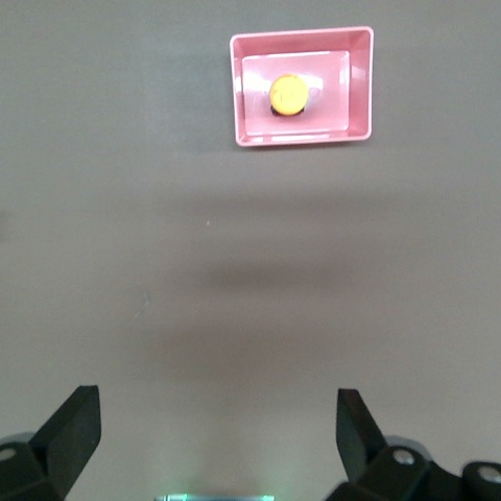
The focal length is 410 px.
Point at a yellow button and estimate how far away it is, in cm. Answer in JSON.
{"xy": [289, 91], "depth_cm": 40.4}
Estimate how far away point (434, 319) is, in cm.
56.2
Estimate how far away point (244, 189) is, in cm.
51.4
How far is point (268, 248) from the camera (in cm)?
53.5
